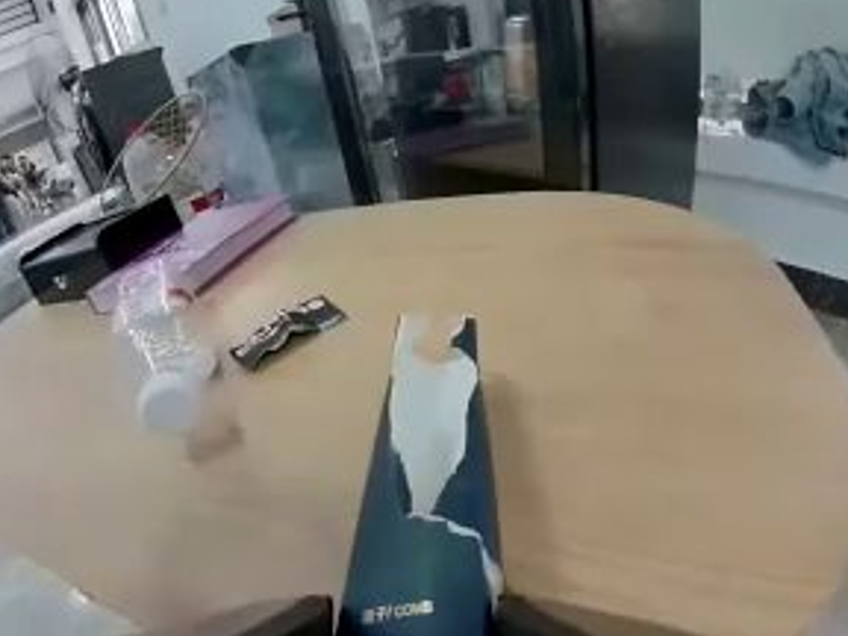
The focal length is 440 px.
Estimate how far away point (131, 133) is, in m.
2.060
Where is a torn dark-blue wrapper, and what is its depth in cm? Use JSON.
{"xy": [422, 593], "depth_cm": 9.9}
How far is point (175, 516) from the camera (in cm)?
20.5
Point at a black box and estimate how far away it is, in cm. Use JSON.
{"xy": [89, 251], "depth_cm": 48.0}
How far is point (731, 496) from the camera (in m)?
0.152
